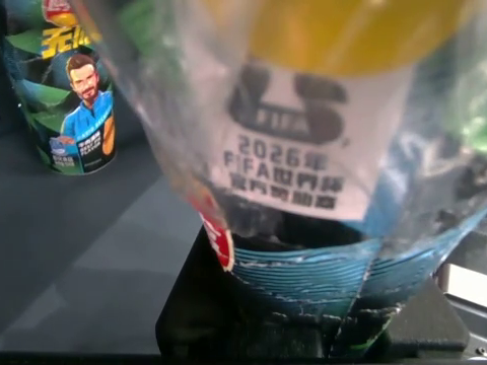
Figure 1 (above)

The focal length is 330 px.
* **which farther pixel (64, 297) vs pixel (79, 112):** pixel (79, 112)
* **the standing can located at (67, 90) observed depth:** 27 cm
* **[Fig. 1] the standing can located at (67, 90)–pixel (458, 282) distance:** 47 cm
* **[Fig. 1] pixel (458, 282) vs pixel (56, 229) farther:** pixel (458, 282)
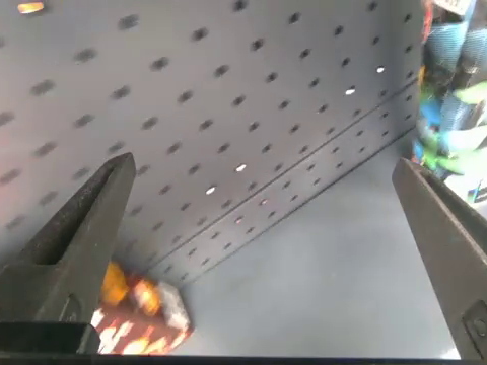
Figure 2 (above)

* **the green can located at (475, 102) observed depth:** 17 cm
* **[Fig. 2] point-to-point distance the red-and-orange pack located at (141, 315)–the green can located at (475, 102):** 24 cm
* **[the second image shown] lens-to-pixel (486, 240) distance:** 9 cm
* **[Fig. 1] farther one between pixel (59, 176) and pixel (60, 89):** pixel (59, 176)
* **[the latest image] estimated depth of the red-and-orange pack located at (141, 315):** 23 cm
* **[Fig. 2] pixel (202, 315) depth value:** 30 cm
